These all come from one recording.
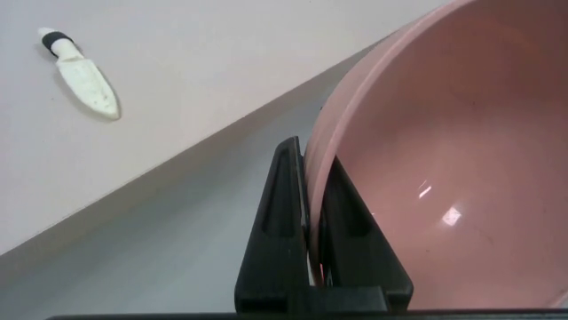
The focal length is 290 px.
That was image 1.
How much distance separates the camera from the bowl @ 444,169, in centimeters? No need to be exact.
16 centimeters

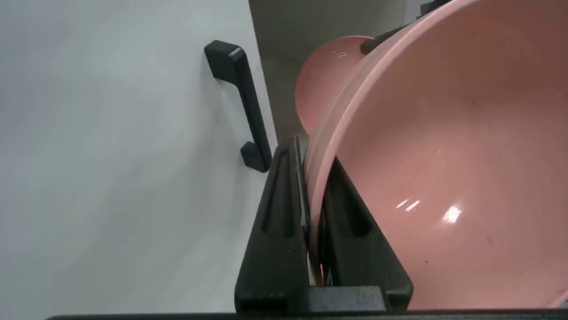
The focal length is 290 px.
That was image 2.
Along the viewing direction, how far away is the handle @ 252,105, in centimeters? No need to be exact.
21 centimeters

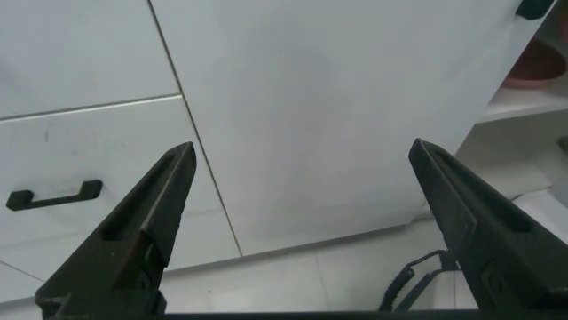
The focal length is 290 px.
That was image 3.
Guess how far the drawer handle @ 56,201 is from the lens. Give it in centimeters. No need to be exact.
35 centimeters

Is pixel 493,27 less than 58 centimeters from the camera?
Yes

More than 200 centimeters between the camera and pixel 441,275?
No

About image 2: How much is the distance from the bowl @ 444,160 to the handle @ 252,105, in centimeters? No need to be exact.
13 centimeters

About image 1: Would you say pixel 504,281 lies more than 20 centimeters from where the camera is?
No

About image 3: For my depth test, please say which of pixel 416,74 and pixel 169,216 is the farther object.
Pixel 416,74

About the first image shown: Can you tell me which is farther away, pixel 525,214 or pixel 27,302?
Pixel 27,302

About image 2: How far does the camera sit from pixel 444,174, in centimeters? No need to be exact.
16 centimeters

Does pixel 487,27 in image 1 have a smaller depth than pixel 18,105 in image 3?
Yes

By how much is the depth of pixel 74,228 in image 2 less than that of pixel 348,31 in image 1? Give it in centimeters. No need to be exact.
17 centimeters

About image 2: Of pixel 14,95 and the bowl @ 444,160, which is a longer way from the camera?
The bowl @ 444,160

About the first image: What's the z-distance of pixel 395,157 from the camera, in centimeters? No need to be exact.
15 centimeters

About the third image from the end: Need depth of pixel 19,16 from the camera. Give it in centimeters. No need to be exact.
22 centimeters

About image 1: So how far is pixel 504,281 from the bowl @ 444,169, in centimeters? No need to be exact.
6 centimeters

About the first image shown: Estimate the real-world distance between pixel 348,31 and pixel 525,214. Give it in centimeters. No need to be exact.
25 centimeters

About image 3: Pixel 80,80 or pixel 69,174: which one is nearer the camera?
Pixel 80,80

